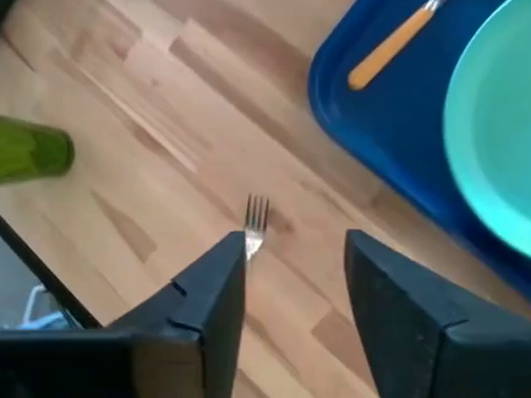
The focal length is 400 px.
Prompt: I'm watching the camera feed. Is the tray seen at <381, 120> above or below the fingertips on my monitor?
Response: above

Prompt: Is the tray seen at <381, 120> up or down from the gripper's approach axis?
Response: down

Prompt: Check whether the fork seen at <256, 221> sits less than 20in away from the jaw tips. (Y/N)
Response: Y

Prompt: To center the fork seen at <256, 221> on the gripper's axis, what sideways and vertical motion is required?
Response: left by 0.7in, down by 5.5in

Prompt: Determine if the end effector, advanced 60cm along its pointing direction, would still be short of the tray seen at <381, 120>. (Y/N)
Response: N

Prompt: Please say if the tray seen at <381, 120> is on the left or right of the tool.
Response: right

